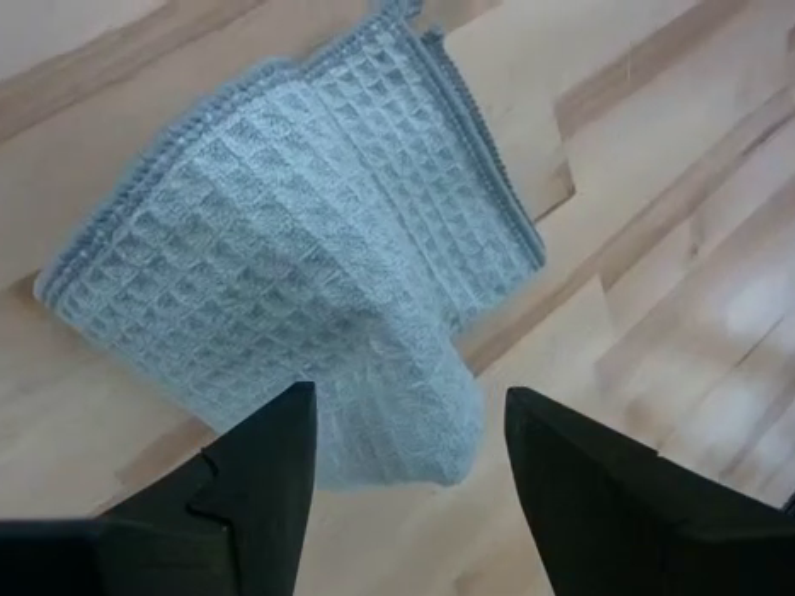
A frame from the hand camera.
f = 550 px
(1) How should I move — left/right, up/down — so the gripper aims at the waffle-textured cloth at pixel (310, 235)?
[1] left by 2 cm / up by 3 cm [2] right by 2 cm / up by 3 cm [3] right by 2 cm / down by 3 cm [4] left by 2 cm / down by 3 cm
Solution: 1
(2) The waffle-textured cloth: still ahead of the fingertips after they advance 2 cm in the direction they face?
[1] Yes [2] No
Solution: 1
